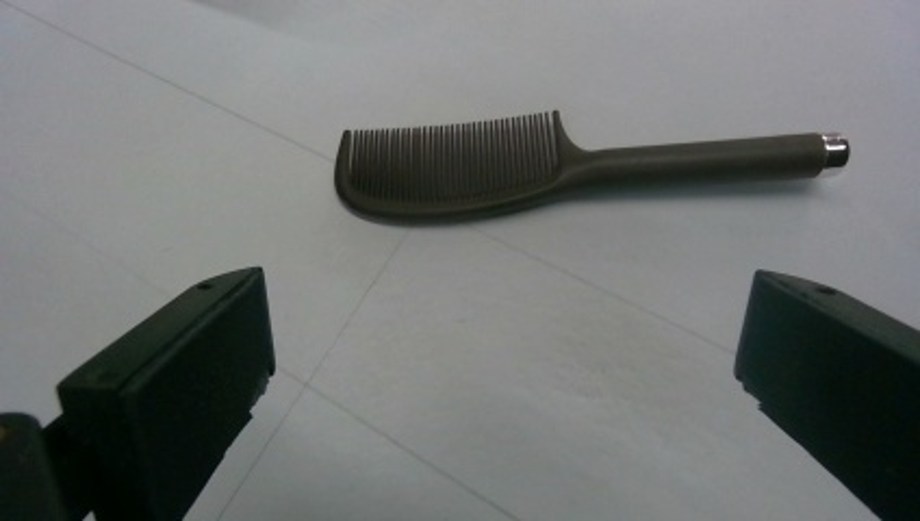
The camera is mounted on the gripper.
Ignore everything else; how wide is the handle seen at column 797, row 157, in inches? 0.6 inches
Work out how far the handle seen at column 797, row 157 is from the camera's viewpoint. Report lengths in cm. 19.3 centimetres
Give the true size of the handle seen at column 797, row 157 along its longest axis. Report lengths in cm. 11.4 centimetres
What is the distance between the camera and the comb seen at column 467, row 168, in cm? 21.8 centimetres
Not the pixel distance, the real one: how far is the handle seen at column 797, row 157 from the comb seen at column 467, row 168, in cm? 13.8 centimetres
